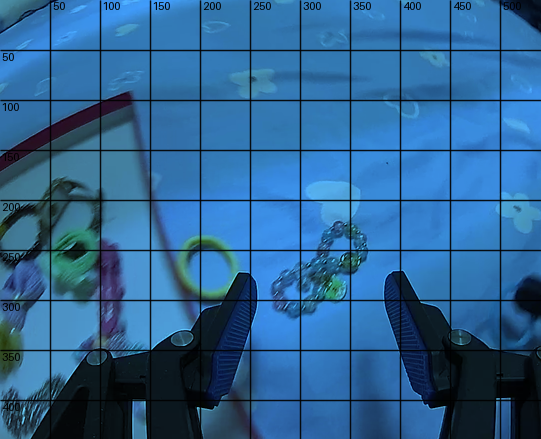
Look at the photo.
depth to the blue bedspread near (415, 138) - 0.236 m
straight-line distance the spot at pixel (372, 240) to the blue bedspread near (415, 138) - 0.112 m
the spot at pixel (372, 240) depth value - 0.189 m
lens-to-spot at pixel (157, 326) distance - 0.163 m
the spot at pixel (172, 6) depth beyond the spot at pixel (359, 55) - 0.081 m
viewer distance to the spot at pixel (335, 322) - 0.163 m
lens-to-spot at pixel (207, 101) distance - 0.263 m
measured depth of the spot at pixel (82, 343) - 0.156 m
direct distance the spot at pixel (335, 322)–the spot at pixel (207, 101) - 0.215 m
